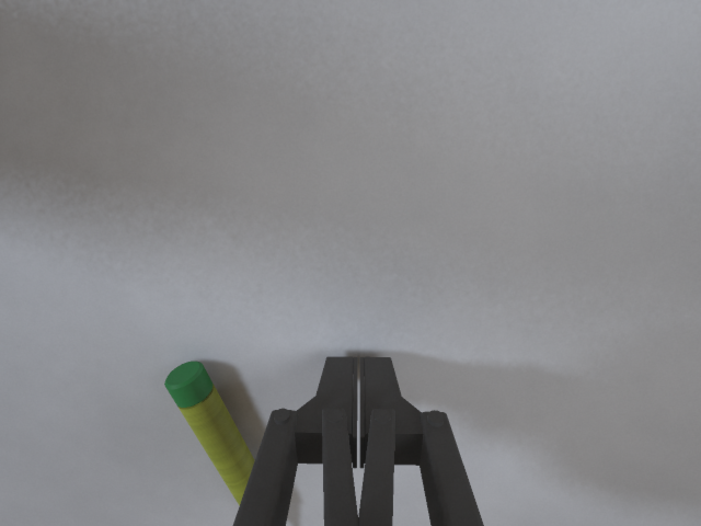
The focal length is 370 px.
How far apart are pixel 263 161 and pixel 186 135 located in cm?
2.3

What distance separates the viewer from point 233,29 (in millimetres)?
94

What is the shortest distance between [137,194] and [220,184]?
0.089 ft

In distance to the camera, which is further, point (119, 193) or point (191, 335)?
point (191, 335)

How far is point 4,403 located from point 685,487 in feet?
0.980

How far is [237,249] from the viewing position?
122 millimetres

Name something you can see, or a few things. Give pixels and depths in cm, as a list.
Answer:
- marker [211, 424]: 14.2 cm

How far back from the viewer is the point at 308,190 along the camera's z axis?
0.366 ft

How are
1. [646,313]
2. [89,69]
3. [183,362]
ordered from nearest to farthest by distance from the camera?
[89,69]
[646,313]
[183,362]

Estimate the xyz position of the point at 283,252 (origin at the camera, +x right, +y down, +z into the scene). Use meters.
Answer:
(-0.022, -0.003, 0.121)

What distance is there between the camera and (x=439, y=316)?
0.423 feet

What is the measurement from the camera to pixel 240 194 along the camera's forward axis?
0.113 m

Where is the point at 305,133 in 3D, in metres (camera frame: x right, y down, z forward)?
(-0.013, -0.036, 0.104)

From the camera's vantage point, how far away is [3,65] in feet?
0.331

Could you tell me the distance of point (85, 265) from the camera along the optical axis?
0.421 ft

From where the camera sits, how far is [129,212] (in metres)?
0.118

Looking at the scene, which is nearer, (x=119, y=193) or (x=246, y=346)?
(x=119, y=193)

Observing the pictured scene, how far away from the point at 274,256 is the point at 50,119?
74 mm
